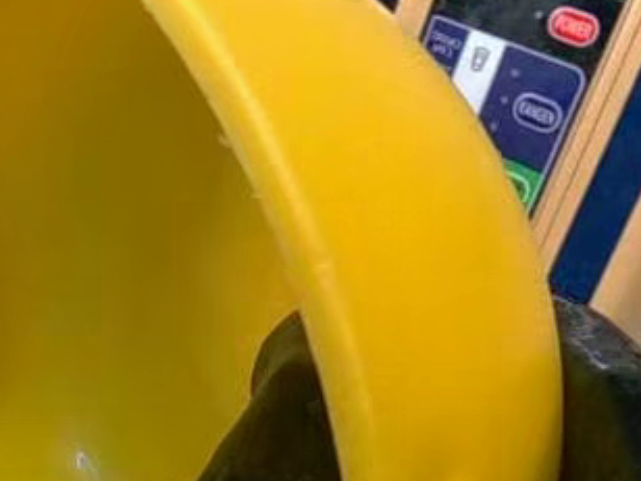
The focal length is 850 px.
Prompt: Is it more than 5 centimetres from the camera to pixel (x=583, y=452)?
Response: yep

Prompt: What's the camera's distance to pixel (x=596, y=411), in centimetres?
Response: 6.6 centimetres.

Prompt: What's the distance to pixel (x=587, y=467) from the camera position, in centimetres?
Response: Somewhere near 6.4 centimetres.

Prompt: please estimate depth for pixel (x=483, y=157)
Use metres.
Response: 0.073 metres, roughly.

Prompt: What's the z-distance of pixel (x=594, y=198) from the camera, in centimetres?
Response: Somewhere near 30.2 centimetres.

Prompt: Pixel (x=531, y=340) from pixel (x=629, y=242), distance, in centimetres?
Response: That's roughly 25.2 centimetres.

